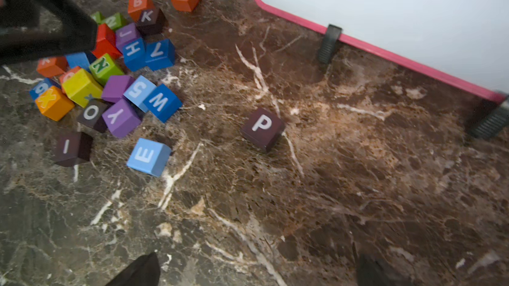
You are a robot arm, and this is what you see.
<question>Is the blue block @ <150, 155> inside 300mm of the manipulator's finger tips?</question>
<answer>yes</answer>
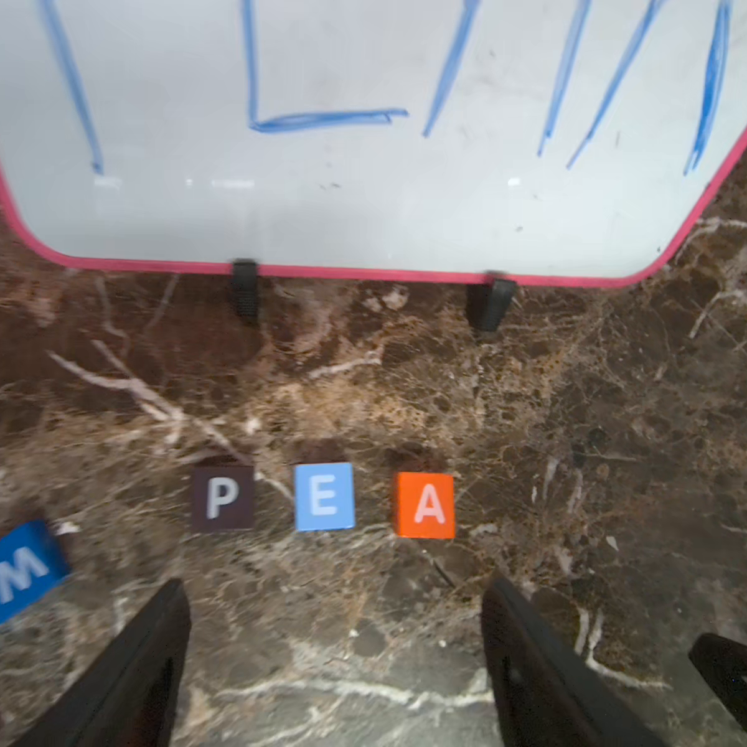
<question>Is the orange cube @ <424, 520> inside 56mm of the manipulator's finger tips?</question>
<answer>no</answer>
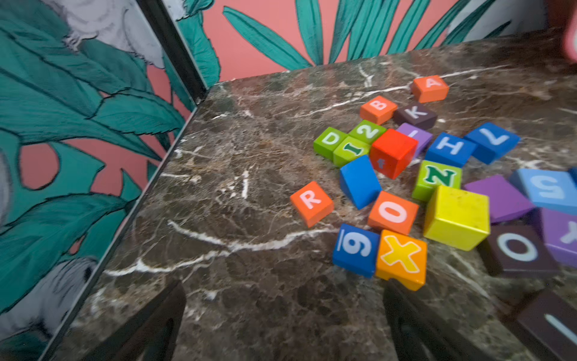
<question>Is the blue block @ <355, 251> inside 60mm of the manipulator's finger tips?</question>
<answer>no</answer>
